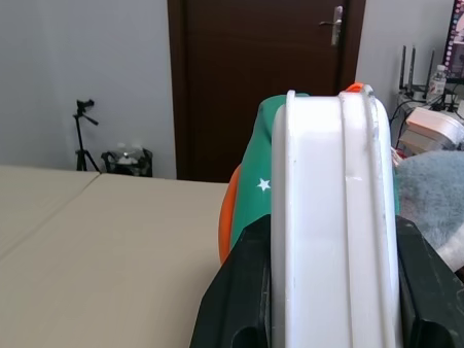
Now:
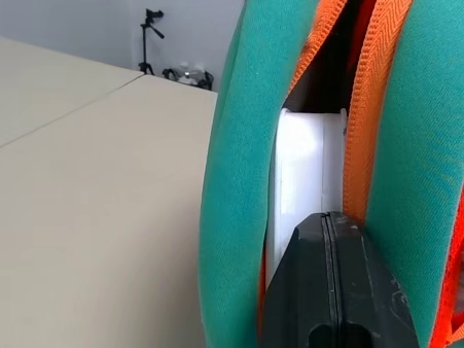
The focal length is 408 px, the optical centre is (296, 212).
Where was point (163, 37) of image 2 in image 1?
[97, 124]
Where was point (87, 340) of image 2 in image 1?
out of view
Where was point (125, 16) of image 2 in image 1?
[55, 110]
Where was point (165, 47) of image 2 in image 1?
[100, 133]
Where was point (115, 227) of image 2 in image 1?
[112, 310]
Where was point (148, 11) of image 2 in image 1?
[79, 102]
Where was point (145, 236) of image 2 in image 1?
[138, 312]
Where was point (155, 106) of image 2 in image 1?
[118, 202]
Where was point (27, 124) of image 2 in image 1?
[12, 238]
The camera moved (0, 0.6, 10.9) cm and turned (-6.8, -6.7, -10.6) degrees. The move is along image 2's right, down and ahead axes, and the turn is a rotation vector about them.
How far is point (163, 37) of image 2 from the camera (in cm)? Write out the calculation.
Same point in image 1: (97, 124)
Lens distortion: small
With the camera's turn undone = (97, 124) rotated by (6.8, 6.7, 10.6) degrees = (170, 46)
Parallax in y = 46 − 37 = 9 px, too small to triangulate
Depth by eye ≈ 209.9 cm
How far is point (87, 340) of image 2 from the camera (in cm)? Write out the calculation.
Same point in image 1: out of view, so can't triangulate
Depth by eye ≈ 24.9 cm
